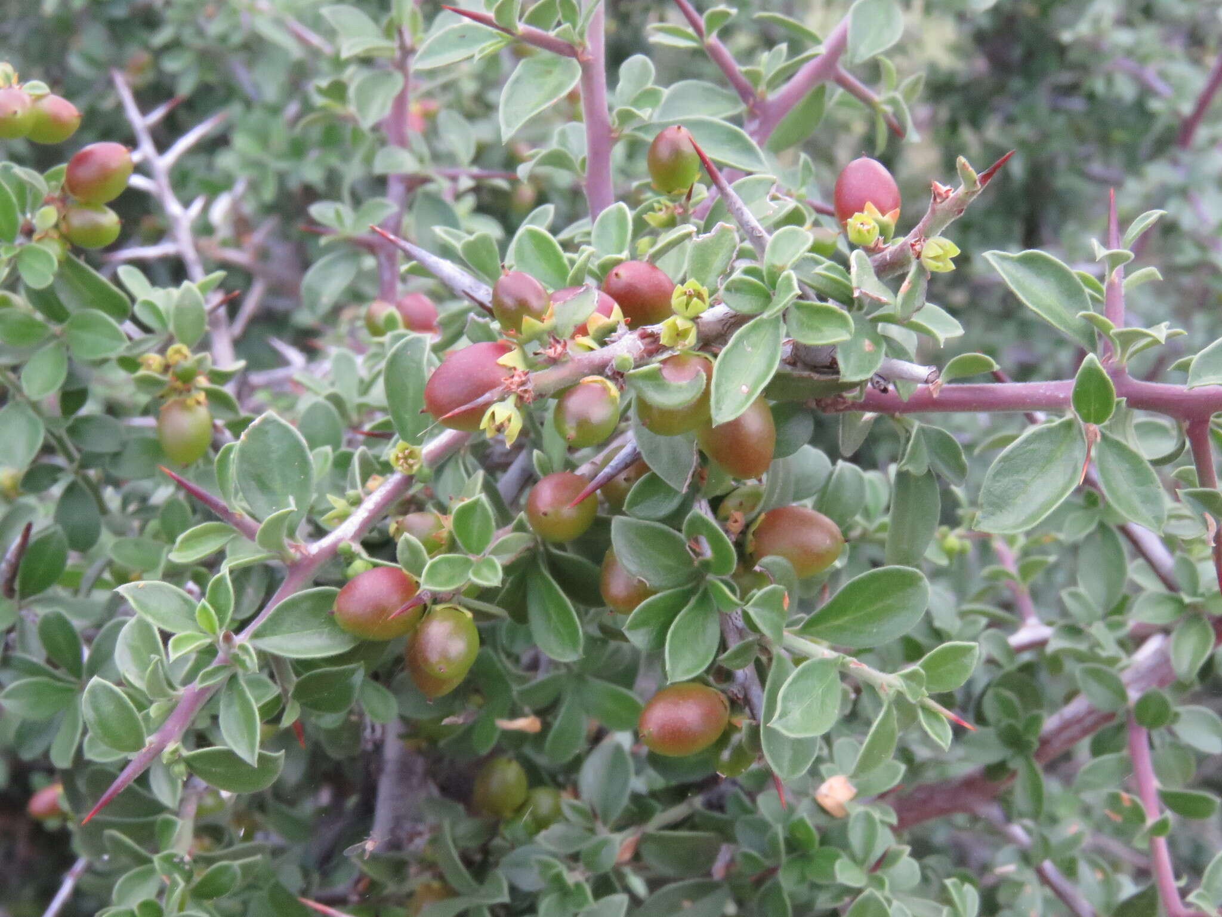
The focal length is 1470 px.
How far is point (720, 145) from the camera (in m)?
0.267
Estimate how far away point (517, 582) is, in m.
0.246
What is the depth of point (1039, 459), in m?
0.214
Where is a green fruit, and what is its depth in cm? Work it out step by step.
Location: (797, 538)
Opposite edges: (750, 531), (844, 547)
Size in pixels = sqrt((844 - 750)^2 + (547 - 531)^2) = 95 px
Actual size ≈ 1.5 cm
Depth = focal length * actual size / size in pixels = 1470 * 1.5 / 95 = 23.2 cm
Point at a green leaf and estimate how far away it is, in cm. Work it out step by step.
Location: (872, 609)
Opposite edges: (803, 634), (928, 586)
Size in pixels = sqrt((928 - 803)^2 + (634 - 586)^2) = 134 px
Actual size ≈ 2.1 cm
Depth = focal length * actual size / size in pixels = 1470 * 2.1 / 134 = 23.0 cm
